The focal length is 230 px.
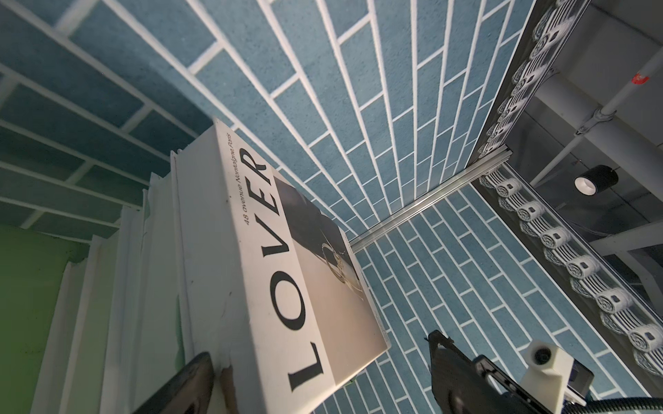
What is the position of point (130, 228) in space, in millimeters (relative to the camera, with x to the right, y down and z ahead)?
(-154, 1, 187)

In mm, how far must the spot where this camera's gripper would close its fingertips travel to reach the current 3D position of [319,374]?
28

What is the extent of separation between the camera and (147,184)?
270 mm

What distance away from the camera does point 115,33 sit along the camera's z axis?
16.1 cm

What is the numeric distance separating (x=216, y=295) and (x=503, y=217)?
77.3 cm

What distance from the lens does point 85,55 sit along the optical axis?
16.3 cm

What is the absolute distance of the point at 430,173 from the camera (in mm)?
601

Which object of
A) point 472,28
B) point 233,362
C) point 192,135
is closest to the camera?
point 233,362

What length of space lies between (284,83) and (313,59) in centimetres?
3.6

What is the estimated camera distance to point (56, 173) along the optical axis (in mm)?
219

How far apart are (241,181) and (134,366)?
0.357ft

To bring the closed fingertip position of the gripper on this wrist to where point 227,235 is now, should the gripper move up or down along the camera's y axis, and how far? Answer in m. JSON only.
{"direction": "up", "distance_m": 0.047}

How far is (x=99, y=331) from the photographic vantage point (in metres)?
0.156

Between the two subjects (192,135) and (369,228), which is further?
(369,228)

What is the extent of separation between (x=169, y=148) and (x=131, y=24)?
0.105 metres

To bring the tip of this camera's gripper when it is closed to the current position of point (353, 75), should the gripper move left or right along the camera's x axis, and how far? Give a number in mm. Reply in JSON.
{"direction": "right", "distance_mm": 36}

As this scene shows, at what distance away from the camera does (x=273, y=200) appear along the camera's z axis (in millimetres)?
174

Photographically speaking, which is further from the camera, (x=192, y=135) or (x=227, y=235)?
(x=192, y=135)

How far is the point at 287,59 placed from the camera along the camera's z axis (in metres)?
0.223

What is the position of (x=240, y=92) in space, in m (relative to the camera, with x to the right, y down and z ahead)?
(-0.081, -0.124, 0.228)

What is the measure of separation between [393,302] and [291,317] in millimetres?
655

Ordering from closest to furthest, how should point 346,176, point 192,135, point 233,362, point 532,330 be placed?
point 233,362
point 192,135
point 346,176
point 532,330

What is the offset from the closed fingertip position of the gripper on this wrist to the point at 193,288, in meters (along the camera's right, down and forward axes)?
(-0.063, -0.023, 0.021)

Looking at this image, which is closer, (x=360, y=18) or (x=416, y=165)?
(x=360, y=18)

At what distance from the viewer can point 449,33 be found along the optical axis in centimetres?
27.5

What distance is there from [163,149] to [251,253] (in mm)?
203

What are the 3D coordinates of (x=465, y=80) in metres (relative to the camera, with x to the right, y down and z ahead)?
(0.220, -0.210, 0.355)
